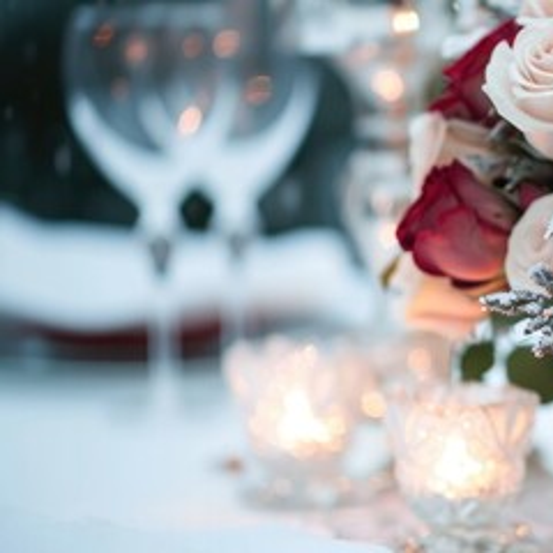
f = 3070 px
width of the glass tealight holder at 296,418 (centimeters)? Number only. -> 5
how big is the glass tealight holder at 296,418 lengthwise
Answer in centimeters. Number only. -> 8
How far is the glass tealight holder at 296,418 from me, looking through this camera (centimeters)? Number only. -> 149
